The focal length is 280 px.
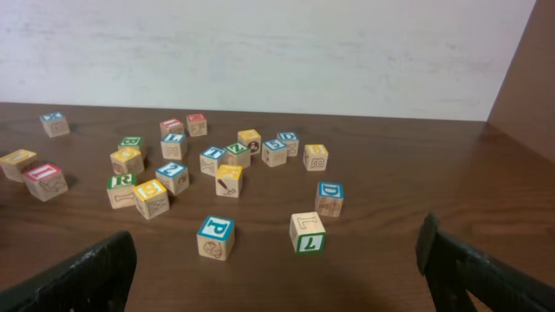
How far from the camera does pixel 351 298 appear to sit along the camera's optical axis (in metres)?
0.258

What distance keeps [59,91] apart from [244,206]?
1.646 feet

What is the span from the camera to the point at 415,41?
0.572 m

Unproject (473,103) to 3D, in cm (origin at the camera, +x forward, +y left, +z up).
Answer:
(65.2, -46.6, 12.0)

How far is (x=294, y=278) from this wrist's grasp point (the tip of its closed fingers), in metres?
0.198

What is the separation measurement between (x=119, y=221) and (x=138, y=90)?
1.159 feet

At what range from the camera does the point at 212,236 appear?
0.273 m

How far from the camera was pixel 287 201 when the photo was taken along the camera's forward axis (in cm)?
37.0

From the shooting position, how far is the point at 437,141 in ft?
1.829

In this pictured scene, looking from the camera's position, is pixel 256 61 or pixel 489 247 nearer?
pixel 489 247

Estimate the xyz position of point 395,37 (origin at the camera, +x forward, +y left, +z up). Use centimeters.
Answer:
(56.5, -24.5, 23.7)

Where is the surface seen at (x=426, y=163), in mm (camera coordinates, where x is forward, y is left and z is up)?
(480, -260, -15)

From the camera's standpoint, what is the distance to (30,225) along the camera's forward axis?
12.24 inches

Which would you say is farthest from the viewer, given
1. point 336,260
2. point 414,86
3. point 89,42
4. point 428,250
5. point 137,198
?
point 414,86

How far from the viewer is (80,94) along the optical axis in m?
0.582

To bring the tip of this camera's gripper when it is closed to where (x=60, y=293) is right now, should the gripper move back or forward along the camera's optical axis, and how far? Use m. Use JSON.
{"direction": "back", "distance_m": 0.033}

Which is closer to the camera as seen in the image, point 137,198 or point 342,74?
point 137,198

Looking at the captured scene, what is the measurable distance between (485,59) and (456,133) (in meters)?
0.173

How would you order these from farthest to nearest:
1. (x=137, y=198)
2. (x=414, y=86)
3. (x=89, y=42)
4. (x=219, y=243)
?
(x=414, y=86) > (x=89, y=42) > (x=137, y=198) > (x=219, y=243)

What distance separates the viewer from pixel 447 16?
55.1cm

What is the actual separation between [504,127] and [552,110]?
0.346 feet

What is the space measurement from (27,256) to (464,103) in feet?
2.670

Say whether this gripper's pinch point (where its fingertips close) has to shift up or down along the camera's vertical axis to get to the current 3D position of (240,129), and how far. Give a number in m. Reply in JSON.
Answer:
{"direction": "up", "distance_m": 0.084}

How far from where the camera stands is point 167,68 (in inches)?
22.36

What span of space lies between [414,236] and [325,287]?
0.448ft

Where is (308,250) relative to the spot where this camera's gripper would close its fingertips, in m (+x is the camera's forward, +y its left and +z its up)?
(0.203, -0.036, -0.066)

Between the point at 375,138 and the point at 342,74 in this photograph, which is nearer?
the point at 375,138
